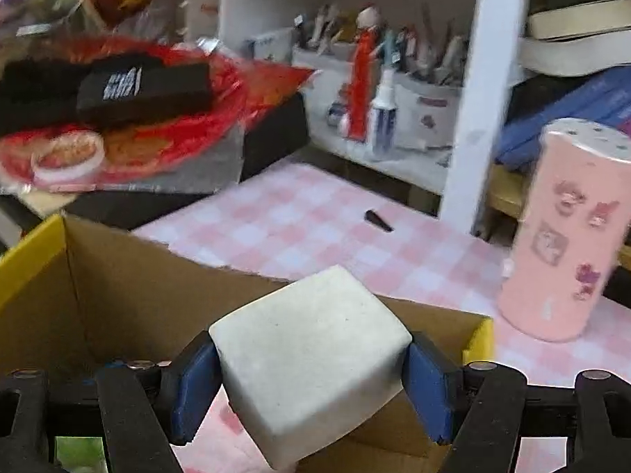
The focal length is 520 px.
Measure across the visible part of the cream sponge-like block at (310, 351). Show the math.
True size ≈ 4.2 cm
Edges: (276, 291), (354, 428)
Size in the image = √((354 − 276)² + (428 − 291)²) = 158 px
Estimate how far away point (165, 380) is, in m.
0.104
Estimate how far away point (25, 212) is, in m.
0.475
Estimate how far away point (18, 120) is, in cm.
56.9
